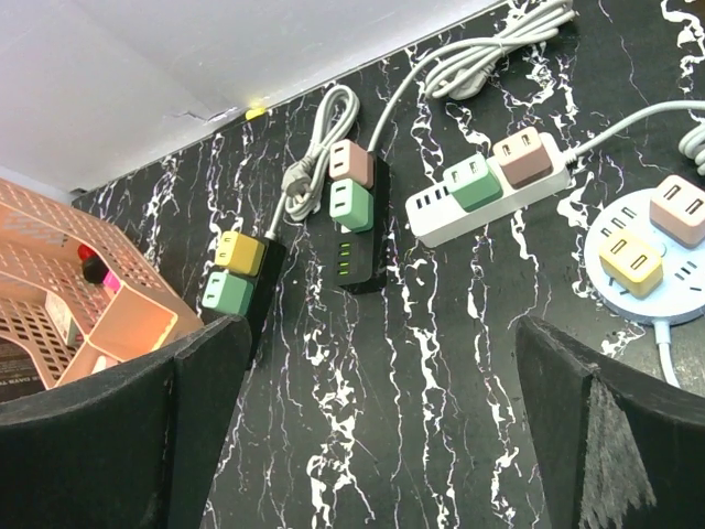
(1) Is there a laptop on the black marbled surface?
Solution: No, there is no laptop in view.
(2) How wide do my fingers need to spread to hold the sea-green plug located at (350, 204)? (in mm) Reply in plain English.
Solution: The width across the sea-green plug located at (350, 204) works out to 45 millimetres.
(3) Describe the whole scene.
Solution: Several power strips with pastel cube-shaped plugs in yellow, green and dusty pink lie on a black surface with white marble-like veins. A round pale socket board is on the right, and a peach plastic basket holding small items is on the left. Two dark gripper fingers reach in from the bottom, and a pale wall runs along the back.
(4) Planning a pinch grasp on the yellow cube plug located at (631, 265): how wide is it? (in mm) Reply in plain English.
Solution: In reality, the yellow cube plug located at (631, 265) is 34 millimetres wide.
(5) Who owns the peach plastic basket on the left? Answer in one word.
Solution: Unknown
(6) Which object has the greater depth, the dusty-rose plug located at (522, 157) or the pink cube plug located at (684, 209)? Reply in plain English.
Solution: Of the dusty-rose plug located at (522, 157) and the pink cube plug located at (684, 209), the one sitting further away is the dusty-rose plug.
